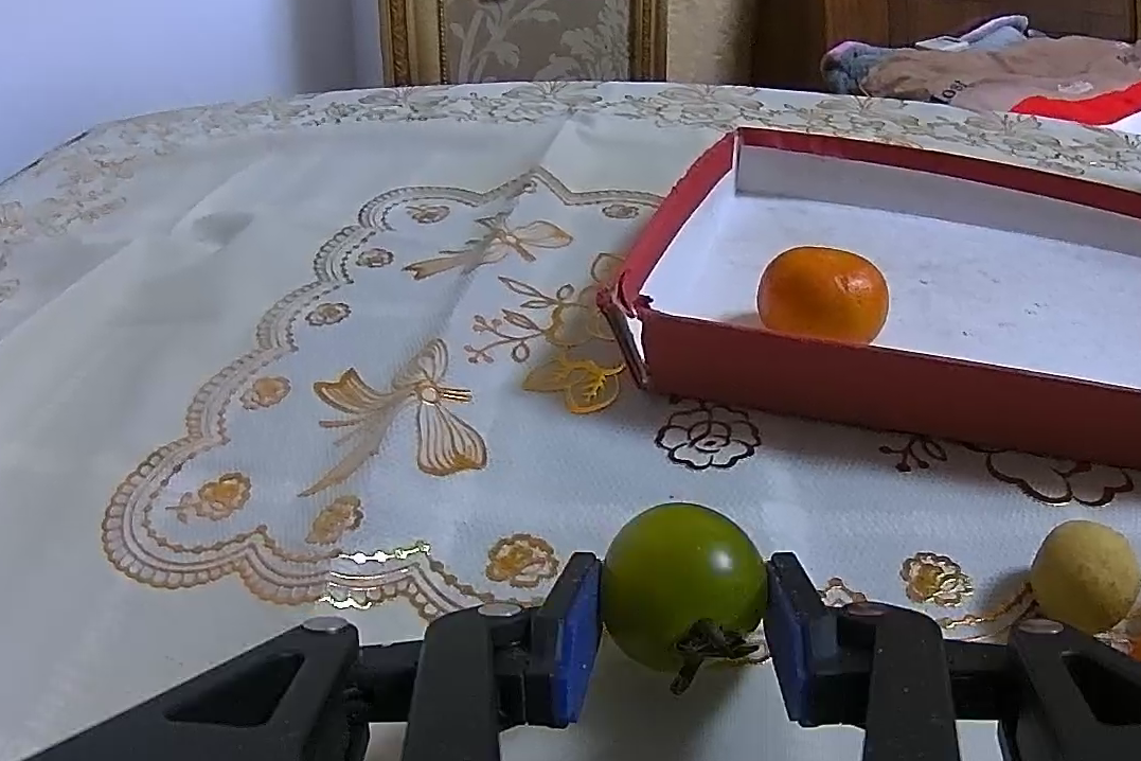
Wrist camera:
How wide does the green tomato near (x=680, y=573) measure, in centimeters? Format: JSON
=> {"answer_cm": 3.0}
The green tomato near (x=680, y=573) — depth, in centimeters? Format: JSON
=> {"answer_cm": 13.8}
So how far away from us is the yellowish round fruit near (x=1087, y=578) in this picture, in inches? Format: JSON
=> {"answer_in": 6.6}
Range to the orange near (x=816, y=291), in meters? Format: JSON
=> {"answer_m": 0.257}
